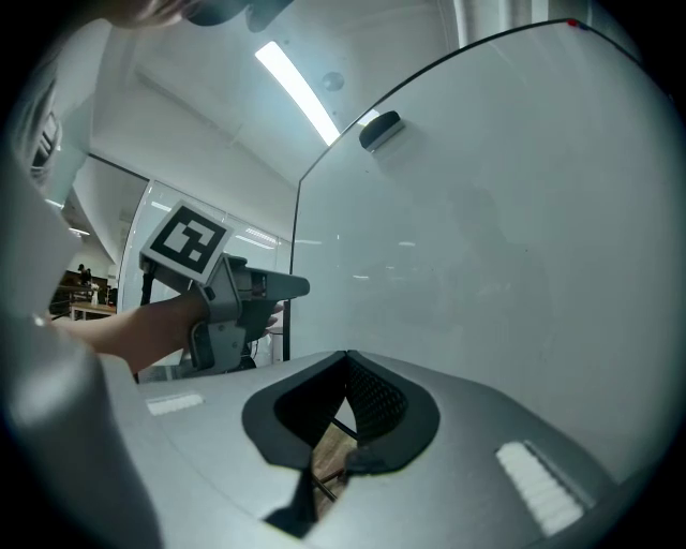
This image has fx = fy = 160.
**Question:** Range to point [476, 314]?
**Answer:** 17.0 cm

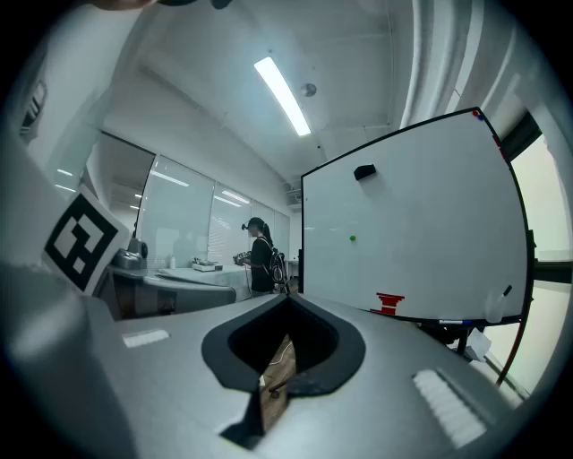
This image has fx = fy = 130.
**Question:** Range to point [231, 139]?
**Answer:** 243.9 cm

